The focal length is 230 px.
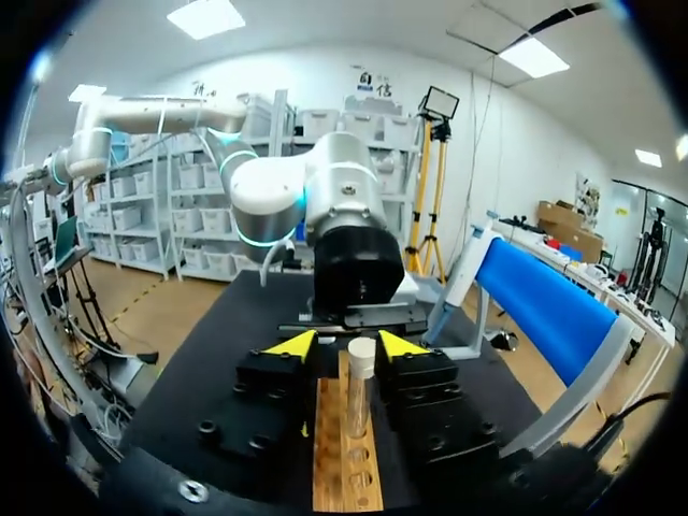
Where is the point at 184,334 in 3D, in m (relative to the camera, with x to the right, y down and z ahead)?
(-1.241, 0.635, 1.297)

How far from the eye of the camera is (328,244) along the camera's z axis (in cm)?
16.6

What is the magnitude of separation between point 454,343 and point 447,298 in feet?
0.732

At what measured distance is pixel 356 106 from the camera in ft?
6.506

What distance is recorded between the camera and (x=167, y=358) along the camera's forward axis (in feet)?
3.389

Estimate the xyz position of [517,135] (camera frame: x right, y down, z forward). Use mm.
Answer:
(2184, -1485, 2041)

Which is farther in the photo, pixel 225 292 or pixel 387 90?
pixel 387 90

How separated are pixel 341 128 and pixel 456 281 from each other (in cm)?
187.5

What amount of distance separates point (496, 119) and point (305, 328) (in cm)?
306.8

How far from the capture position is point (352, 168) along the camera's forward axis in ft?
0.880

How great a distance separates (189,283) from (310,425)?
2373mm

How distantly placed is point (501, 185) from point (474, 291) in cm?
135.2

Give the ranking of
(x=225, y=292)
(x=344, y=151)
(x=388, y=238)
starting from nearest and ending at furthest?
(x=388, y=238)
(x=344, y=151)
(x=225, y=292)

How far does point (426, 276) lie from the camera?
0.708 metres

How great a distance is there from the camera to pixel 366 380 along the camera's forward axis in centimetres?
15.4

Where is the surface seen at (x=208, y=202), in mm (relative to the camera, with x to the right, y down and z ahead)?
(-1625, -557, 2222)

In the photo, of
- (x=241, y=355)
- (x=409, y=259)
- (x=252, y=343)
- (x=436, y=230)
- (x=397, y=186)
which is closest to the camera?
(x=241, y=355)

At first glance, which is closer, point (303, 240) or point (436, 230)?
point (303, 240)

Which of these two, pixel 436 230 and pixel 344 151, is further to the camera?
pixel 436 230

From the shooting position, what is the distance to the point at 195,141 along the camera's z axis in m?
1.562

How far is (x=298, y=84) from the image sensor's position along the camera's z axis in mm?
1876

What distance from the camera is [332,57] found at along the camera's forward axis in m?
1.775

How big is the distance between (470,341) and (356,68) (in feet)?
8.394
